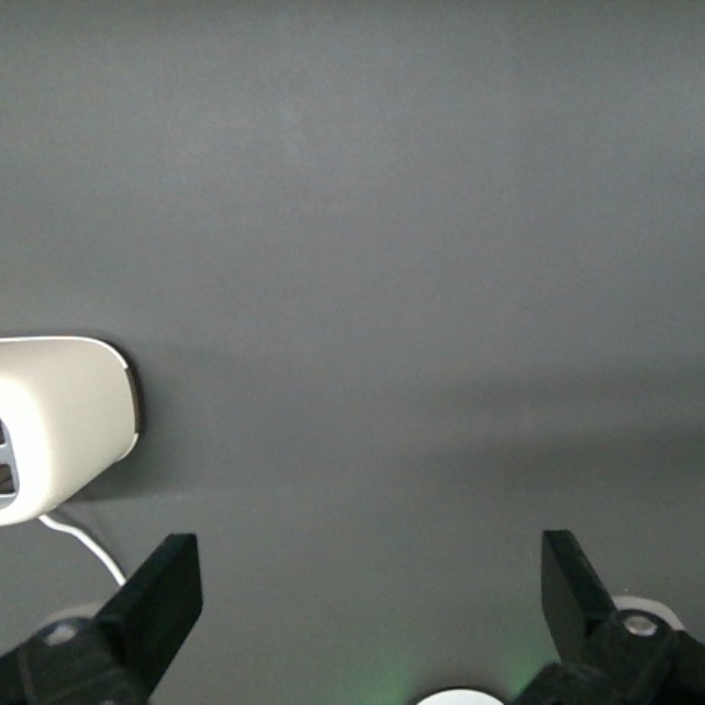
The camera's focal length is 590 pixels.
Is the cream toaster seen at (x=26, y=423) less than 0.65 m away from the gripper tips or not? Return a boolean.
true
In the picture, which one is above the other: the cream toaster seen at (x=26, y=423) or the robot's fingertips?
the cream toaster seen at (x=26, y=423)
